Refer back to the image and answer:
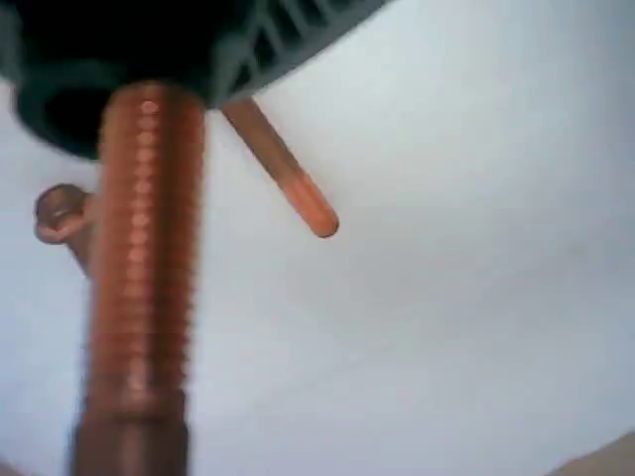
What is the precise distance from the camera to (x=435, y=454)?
0.26 m

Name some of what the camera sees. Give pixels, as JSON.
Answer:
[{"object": "threaded shank", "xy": [140, 269]}, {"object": "loose bolt", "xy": [282, 183]}, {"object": "black sleeve", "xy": [60, 110]}]
